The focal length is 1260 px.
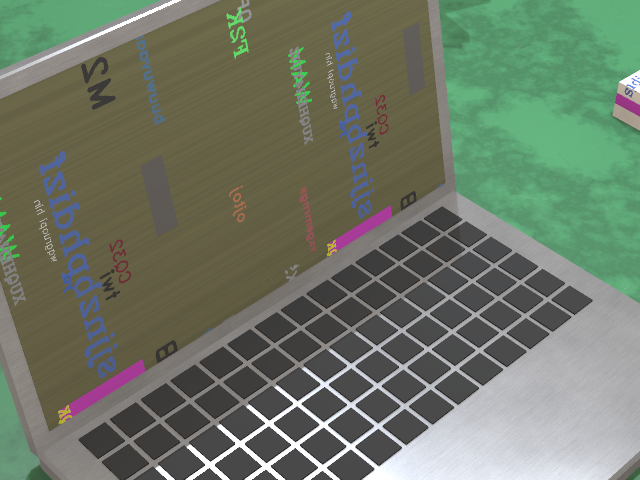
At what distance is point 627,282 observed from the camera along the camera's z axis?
2.366 ft

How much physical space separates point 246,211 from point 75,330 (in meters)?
0.110

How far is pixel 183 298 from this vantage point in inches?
25.12

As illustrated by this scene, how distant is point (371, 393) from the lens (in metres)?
0.636

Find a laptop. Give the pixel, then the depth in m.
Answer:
(285, 264), 0.682 m

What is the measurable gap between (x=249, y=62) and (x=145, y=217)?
0.092 m

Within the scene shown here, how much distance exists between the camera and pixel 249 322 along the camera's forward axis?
26.59 inches

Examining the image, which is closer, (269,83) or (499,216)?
(269,83)

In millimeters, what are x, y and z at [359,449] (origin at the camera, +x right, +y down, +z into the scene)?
(19, 101, 609)

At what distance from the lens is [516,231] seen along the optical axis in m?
0.736

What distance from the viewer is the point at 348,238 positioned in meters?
0.710

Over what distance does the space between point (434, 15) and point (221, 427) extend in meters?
0.259

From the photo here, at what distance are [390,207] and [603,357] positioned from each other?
151 millimetres

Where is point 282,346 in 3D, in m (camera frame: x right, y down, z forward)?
(-0.020, 0.056, 0.661)

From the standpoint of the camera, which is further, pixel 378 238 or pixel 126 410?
pixel 378 238

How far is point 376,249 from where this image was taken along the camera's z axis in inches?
28.42

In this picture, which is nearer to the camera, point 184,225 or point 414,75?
point 184,225

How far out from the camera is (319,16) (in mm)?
643
